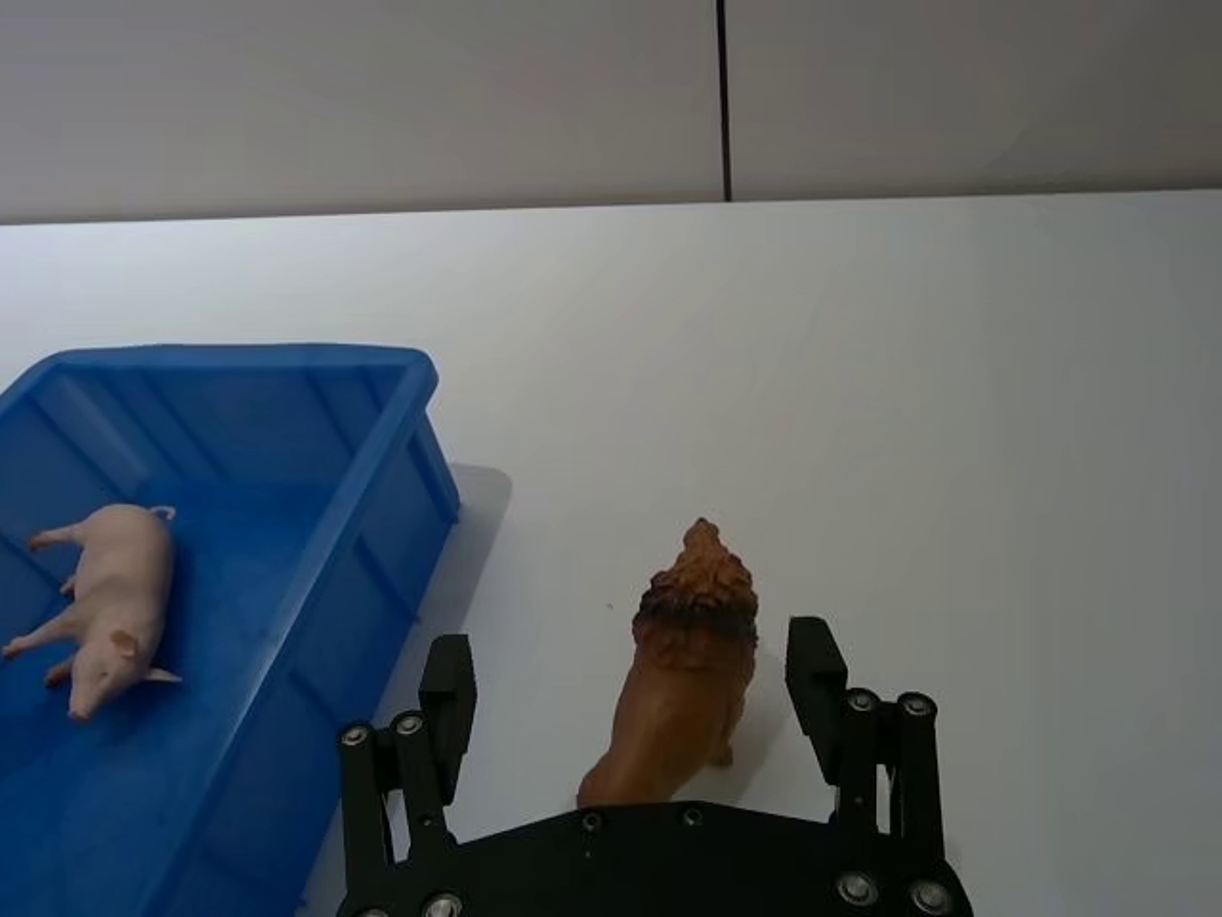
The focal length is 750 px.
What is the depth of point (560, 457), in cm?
32.3
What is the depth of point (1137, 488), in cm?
26.0
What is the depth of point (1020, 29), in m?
0.36
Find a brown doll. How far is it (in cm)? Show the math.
Location: (694, 625)
Endpoints: (635, 660), (744, 695)
Size in pixels = √((744 − 635)² + (695 − 660)²) = 114 px
Real size ≈ 3.0 cm
Depth = focal length × real size ÷ size in pixels = 750 × 3.0 ÷ 114 = 19.7 cm
